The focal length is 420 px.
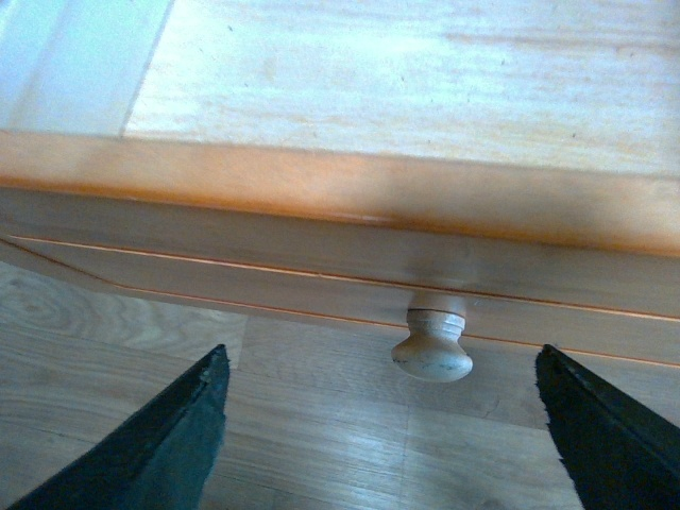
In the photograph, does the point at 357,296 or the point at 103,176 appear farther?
the point at 357,296

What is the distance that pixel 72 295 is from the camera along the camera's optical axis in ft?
1.721

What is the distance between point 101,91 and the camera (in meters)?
0.196

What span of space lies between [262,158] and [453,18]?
185 millimetres

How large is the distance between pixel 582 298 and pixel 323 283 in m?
0.064

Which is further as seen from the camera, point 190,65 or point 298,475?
point 298,475

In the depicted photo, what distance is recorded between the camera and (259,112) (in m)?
0.210

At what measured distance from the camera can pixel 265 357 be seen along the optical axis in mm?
467

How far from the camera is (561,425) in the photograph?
9.0 cm

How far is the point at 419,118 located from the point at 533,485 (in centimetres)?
37.1

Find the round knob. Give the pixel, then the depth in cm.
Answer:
(432, 344), 12.2 cm

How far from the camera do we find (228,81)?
219mm

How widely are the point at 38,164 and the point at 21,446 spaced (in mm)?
546

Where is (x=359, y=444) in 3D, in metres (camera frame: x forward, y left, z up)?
(0.428, -0.019, -0.187)

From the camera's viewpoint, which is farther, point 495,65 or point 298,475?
point 298,475

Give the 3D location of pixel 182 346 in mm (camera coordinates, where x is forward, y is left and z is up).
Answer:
(485, 183, -100)

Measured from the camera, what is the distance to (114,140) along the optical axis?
0.281 ft

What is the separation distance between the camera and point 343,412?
1.440 feet
